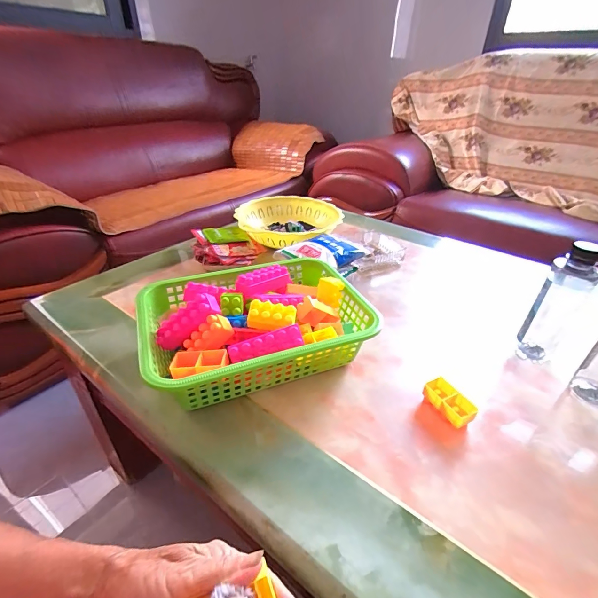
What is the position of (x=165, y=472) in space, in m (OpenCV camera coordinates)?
(-0.342, 0.446, 0.882)

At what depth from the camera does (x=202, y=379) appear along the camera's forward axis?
0.358 m

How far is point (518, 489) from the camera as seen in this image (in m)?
0.352

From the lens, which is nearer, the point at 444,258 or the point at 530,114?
the point at 444,258

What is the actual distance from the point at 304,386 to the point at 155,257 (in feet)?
1.607

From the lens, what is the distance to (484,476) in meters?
0.362

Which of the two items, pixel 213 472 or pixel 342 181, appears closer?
pixel 213 472

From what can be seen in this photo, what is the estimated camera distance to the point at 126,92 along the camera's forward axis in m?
1.463

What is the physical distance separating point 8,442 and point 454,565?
3.697 ft

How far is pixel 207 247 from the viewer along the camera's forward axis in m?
0.689

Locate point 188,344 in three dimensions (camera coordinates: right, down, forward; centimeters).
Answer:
(-14.0, 5.8, 43.6)

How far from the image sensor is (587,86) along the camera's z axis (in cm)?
134.7

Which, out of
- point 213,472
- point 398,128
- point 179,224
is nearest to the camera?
point 213,472

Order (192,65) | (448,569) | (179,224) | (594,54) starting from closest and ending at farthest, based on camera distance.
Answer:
(448,569) < (179,224) < (594,54) < (192,65)

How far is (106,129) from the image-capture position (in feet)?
5.006

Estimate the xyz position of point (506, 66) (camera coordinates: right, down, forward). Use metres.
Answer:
(0.900, -1.012, 1.492)

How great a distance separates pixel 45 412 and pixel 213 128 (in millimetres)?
1499

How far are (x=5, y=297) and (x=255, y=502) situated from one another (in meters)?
0.907

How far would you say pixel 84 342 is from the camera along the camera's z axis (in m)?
0.522

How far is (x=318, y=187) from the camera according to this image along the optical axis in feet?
5.115

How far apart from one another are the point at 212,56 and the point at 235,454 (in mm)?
2122

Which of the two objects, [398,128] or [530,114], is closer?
[530,114]

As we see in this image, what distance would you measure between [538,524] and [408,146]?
1.605 metres
